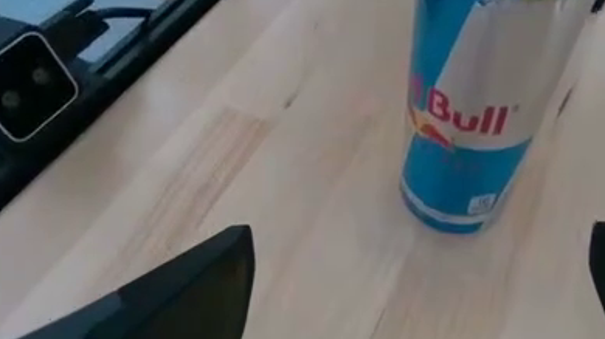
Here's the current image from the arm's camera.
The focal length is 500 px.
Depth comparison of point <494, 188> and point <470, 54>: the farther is point <494, 188>.
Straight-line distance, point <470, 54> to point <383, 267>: 10.6 centimeters.
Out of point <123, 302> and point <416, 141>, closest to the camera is point <123, 302>.
